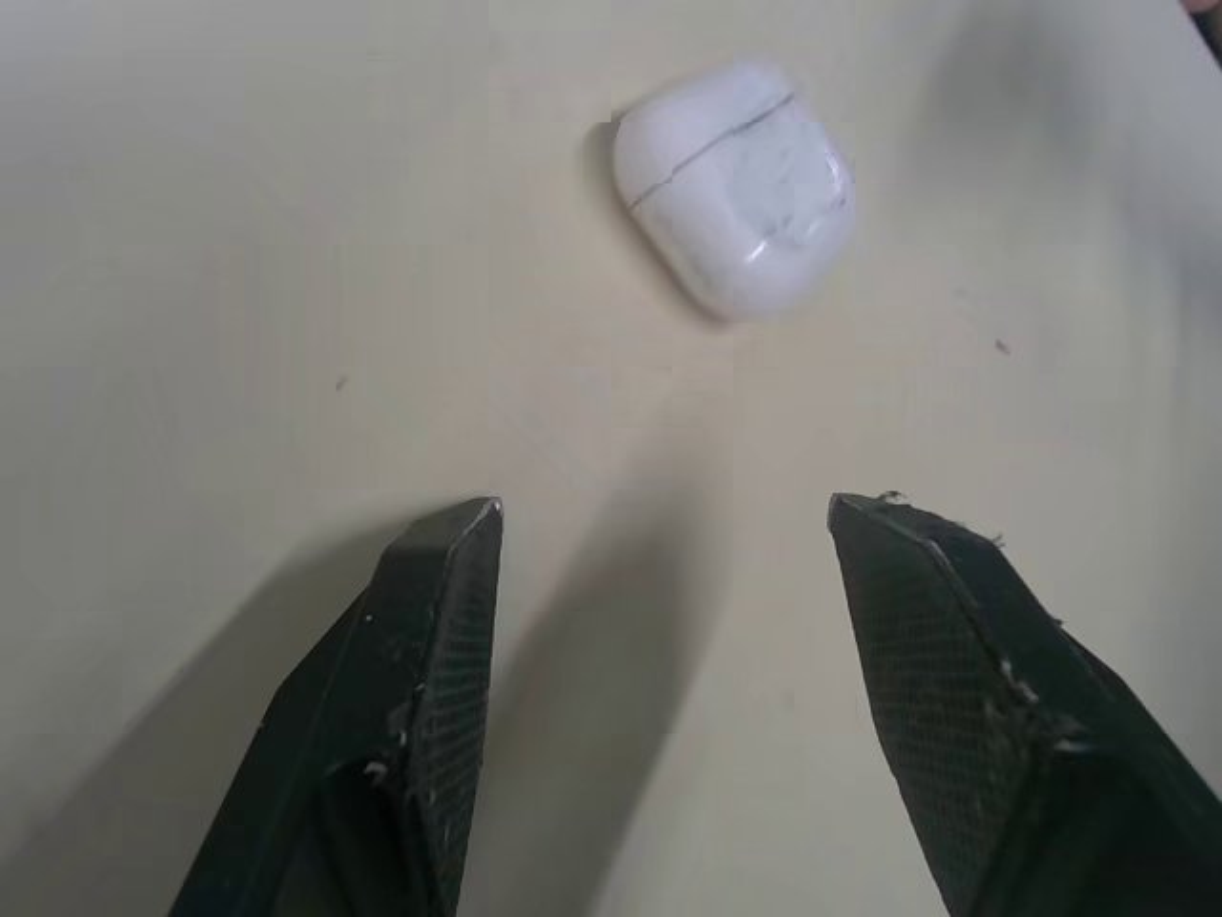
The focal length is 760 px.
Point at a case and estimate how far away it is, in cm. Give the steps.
Pixel: (736, 180)
Edges: (670, 90), (809, 289)
Apparent span = √((809 - 670)² + (289 - 90)²) = 243 px
Real span ≈ 4.3 cm
Depth = focal length × real span / apparent span = 760 × 4.3 / 243 = 13.4 cm
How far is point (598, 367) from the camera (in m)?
0.12
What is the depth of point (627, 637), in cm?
11.2
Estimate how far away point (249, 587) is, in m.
0.09
